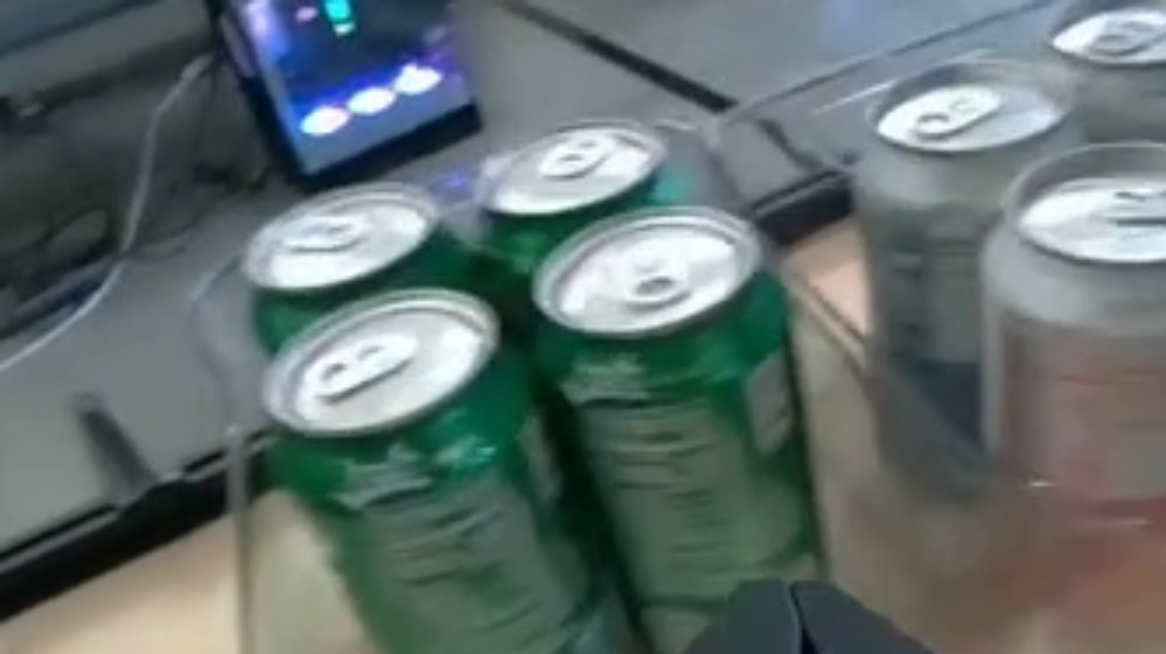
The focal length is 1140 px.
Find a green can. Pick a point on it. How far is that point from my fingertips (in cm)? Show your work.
Where the fingertips would meet: pixel (785, 635), depth ≈ 11.0 cm
Green can: pixel (414, 463), depth ≈ 25.2 cm
Forward = object depth - fingertip depth = 25.2 - 11.0 = 14.2 cm
Right of the fingertips ≈ -6.9 cm
Down from the fingertips ≈ -1.3 cm
Total distance = √(forward² + right² + down²) = √(14.2² + (-6.9)² + (-1.3)²) = 15.8 cm
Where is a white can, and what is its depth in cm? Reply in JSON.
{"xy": [1146, 47], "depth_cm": 31.8}
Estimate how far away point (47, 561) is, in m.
0.414
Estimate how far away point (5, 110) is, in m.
2.820
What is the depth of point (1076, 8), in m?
0.345
